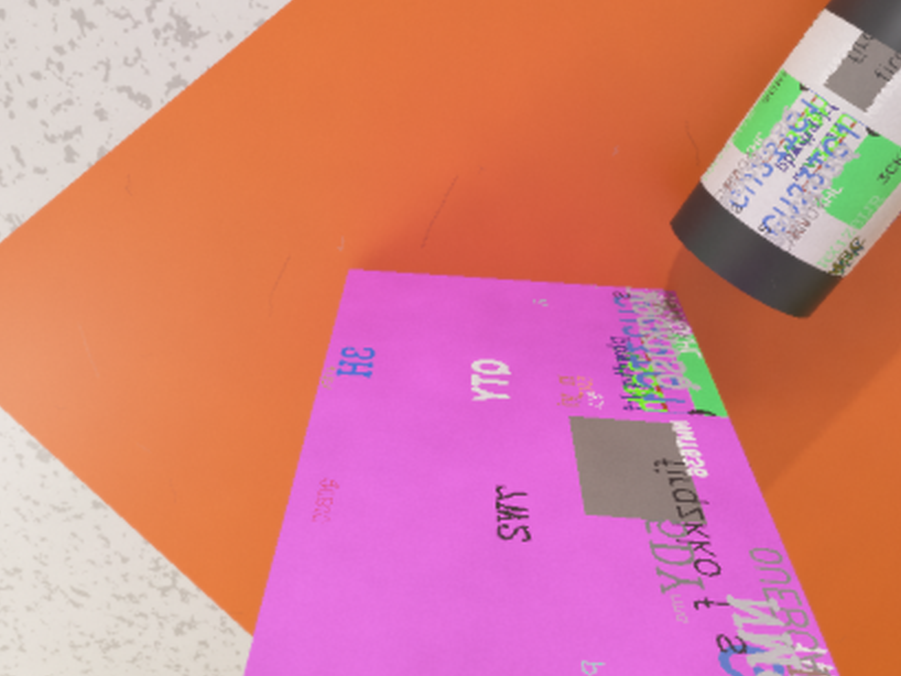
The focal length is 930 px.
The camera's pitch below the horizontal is 62 degrees.
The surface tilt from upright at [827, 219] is 88 degrees.
